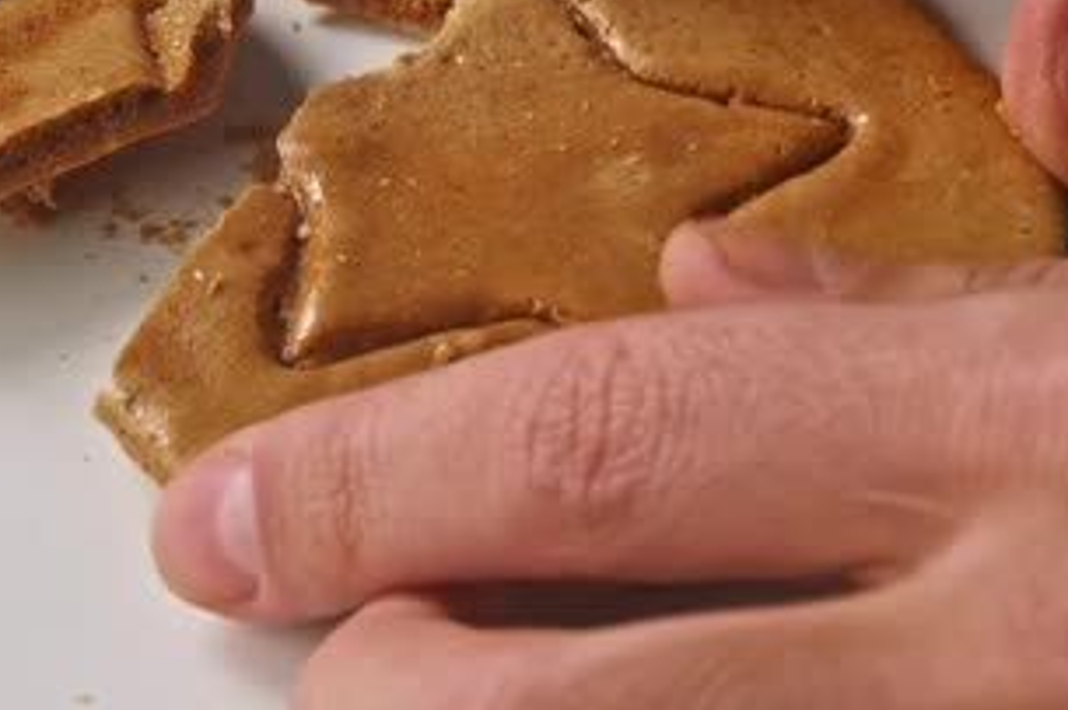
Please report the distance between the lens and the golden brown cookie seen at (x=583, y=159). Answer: approximately 0.332 m
